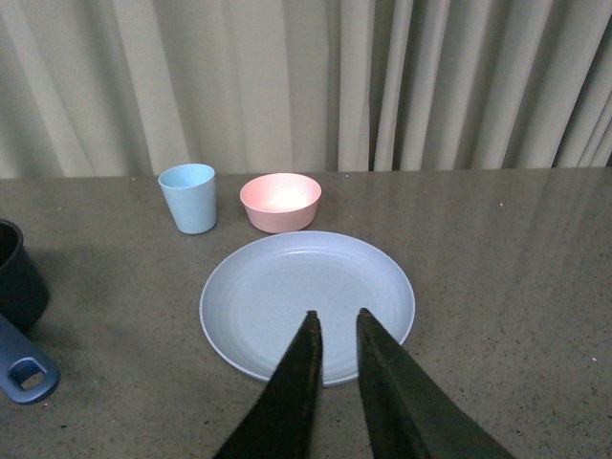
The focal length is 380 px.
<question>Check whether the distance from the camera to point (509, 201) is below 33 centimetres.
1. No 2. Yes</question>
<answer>1</answer>
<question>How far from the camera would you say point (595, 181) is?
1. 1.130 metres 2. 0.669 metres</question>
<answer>2</answer>
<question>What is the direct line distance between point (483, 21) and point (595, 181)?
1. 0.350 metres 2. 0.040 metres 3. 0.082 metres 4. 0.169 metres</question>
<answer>1</answer>
